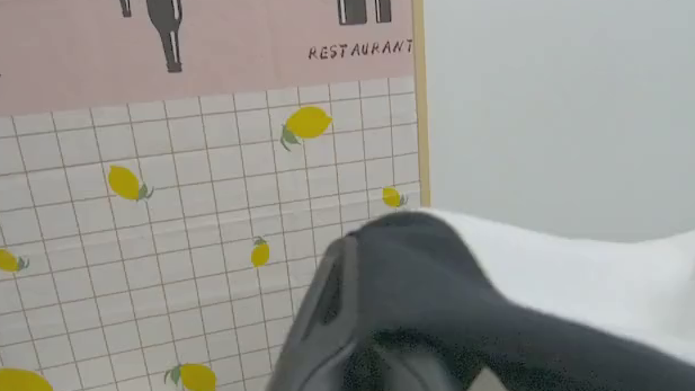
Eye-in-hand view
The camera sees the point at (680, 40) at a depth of 125.7 centimetres.
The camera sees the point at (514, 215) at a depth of 120.4 centimetres.
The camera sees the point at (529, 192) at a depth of 122.0 centimetres.
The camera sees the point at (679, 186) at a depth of 135.6 centimetres.
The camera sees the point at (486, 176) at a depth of 117.6 centimetres.
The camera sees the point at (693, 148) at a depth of 134.0 centimetres.
